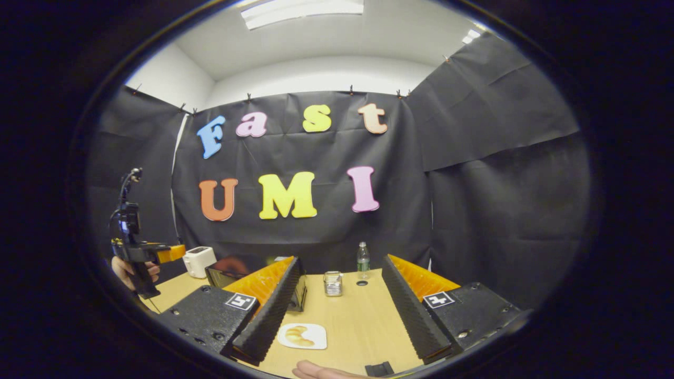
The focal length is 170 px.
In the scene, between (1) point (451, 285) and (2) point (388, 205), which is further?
(2) point (388, 205)

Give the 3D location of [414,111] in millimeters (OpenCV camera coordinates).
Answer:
(592, -717, 1067)

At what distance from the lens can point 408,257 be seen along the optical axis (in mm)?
919

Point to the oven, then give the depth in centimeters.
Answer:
(231, 271), 45.2 centimeters

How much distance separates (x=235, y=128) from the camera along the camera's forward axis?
1.058 metres

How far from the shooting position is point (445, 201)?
83.4 centimetres

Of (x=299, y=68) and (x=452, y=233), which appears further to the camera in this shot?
(x=299, y=68)

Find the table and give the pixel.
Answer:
(358,321)

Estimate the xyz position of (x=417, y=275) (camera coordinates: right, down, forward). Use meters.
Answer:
(0.058, 0.068, 0.101)

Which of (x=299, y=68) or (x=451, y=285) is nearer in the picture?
(x=451, y=285)

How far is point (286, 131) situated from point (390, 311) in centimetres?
129.7

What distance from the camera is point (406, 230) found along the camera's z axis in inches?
37.44

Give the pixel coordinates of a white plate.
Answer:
(302, 337)

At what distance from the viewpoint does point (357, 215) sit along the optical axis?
0.989 m

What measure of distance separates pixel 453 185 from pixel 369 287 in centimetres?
73.4

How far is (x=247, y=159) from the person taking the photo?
1.021 m

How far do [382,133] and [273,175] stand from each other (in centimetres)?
80.9

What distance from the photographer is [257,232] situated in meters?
0.938

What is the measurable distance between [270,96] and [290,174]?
0.841 metres

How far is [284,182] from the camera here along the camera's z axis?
1.031m
